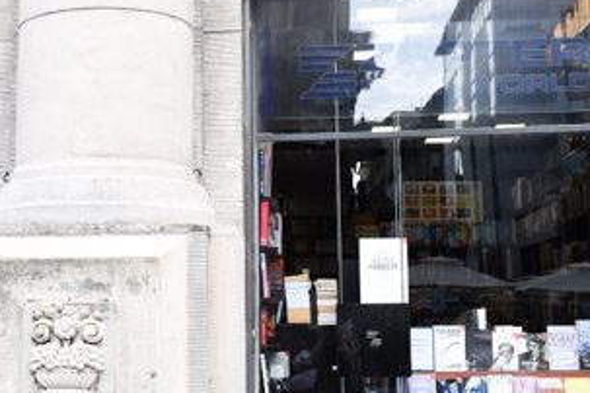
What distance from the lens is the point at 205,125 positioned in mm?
5919

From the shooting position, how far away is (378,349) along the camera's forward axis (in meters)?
6.29

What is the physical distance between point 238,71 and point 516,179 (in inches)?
72.1

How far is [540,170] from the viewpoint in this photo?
6.46 meters

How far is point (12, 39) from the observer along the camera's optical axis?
5889 mm

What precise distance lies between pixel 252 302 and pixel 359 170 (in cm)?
104

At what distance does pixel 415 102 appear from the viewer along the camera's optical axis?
6.46m

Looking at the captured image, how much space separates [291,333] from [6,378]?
1.78m

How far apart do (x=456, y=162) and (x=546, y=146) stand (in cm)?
55

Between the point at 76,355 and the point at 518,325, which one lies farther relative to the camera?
the point at 518,325

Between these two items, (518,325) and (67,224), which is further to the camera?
(518,325)

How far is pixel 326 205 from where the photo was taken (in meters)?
6.34

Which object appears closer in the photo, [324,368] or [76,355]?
[76,355]

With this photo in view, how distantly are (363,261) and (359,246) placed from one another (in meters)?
0.10

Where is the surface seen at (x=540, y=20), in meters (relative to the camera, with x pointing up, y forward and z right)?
(1.08, 6.53, 1.49)

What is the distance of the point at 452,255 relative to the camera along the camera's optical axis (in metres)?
6.40

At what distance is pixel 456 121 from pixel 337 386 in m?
1.75

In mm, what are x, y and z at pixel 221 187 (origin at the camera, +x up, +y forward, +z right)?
(49, 5873, -420)

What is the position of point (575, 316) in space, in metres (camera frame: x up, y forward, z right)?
(-0.71, 6.45, 1.66)

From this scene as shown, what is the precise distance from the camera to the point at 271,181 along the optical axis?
631 cm

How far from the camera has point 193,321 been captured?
5.26m
